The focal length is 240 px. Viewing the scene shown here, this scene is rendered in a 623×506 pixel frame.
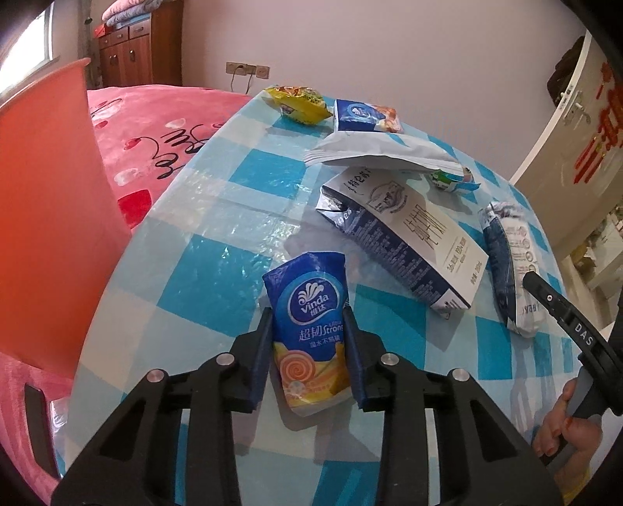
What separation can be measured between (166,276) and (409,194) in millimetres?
174

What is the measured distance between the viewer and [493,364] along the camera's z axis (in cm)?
13.7

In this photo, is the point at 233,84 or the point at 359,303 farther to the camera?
the point at 233,84

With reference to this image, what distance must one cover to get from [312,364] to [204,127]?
0.498m

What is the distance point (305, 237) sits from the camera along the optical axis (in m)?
0.164

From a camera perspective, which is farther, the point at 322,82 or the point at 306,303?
the point at 322,82

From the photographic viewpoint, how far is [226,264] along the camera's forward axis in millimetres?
140

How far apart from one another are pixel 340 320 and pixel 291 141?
0.192m

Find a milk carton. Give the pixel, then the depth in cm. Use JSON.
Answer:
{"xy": [405, 245], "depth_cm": 13.8}

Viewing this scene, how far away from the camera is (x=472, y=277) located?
0.439ft

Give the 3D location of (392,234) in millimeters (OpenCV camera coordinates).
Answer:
(52, -13, 140)

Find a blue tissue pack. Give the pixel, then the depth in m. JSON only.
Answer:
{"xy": [310, 331], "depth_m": 0.107}

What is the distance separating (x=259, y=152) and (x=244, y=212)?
0.255ft

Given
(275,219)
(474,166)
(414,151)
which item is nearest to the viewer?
(414,151)

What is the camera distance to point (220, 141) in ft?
0.669

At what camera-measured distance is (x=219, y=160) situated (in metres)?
0.189

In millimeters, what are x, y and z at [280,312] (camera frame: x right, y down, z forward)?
(-13, 28, 113)

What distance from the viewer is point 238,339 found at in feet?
0.303

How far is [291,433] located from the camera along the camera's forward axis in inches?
3.79

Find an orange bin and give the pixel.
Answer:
[47,218]
